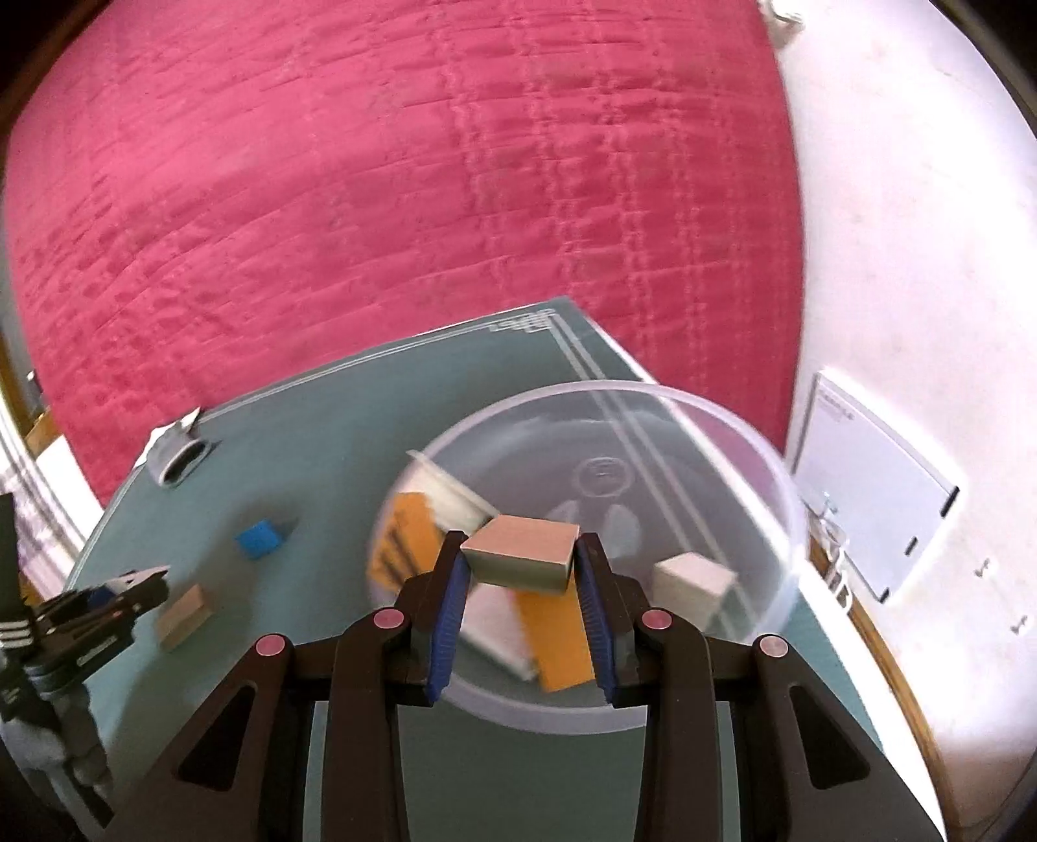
How wide is the tan wooden block at (527, 554), for grasping purposes? A rough figure will do. Answer: I'd estimate 31 mm.
What distance is the tan wooden block at (527, 554) from the camera at? A rough figure will do. Answer: About 110 mm.
At what distance from the camera does the white block at (689, 586) appear? A rough figure will do. Answer: Its depth is about 143 mm.
